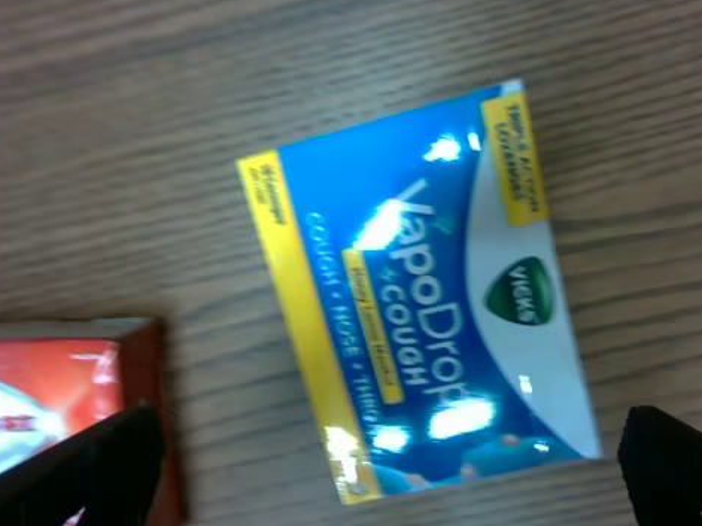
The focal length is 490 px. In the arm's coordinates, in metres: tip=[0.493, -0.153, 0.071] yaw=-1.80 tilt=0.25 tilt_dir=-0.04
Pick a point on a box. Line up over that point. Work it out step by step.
Box: pixel (400, 206)
Spot straight below the gripper: (392, 348)
Offset right in the image ≈ 0.002 m
Offset up in the image ≈ 0.040 m
Image right, in the arm's axes = (cos(yaw), sin(yaw)) = (cos(-1.80), sin(-1.80)) = (-0.227, -0.974)
Image up, in the arm's axes = (-sin(yaw), cos(yaw)) = (0.974, -0.227)
Move = offset right × image right + offset up × image up = 0.002 × (-0.227, -0.974) + 0.040 × (0.974, -0.227) = (0.039, -0.011) m
Target = tip + move = (0.493, -0.153) + (0.039, -0.011) = (0.532, -0.164) m
Length of the move = √(0.039² + (-0.011)²) = 0.041 m
Lined up already (within 0.02 m)? 0.041 ≥ 0.02, so no
